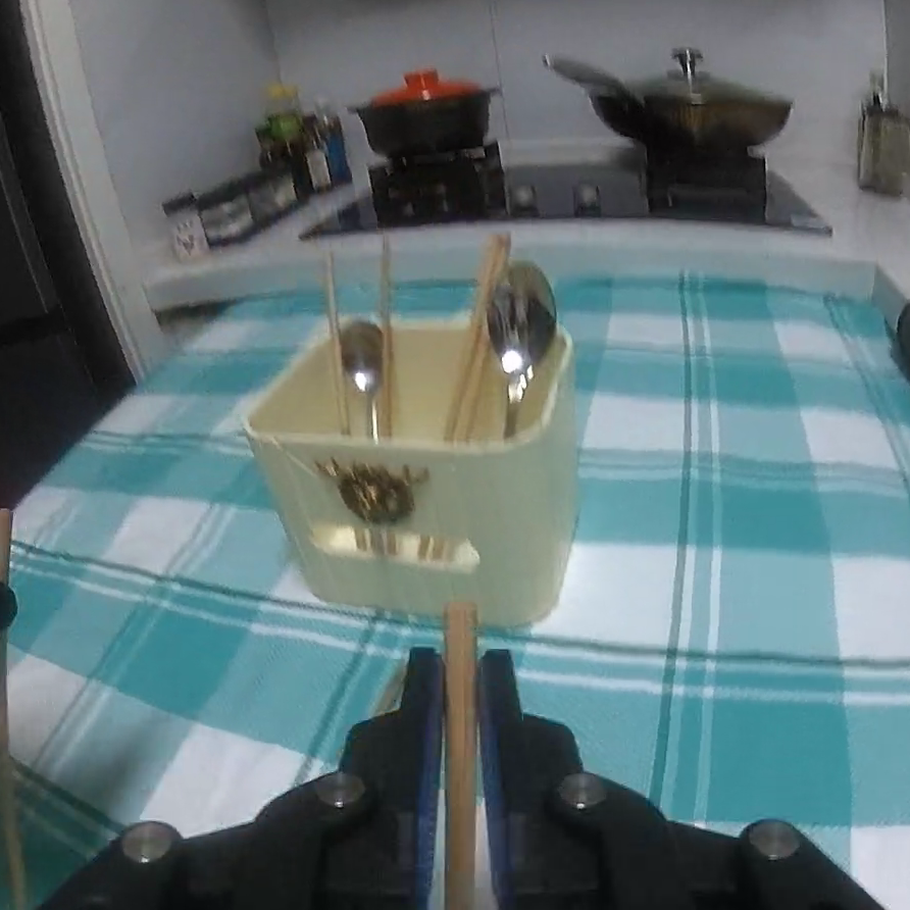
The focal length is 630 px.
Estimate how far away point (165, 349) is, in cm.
92.8
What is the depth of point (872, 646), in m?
0.287
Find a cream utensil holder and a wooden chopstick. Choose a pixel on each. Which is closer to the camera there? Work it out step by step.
Cream utensil holder: pixel (412, 523), depth ≈ 30.8 cm
Wooden chopstick: pixel (4, 518), depth ≈ 18.6 cm
Compare the depths: 18.6 < 30.8
Closer: wooden chopstick
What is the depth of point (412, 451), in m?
0.278
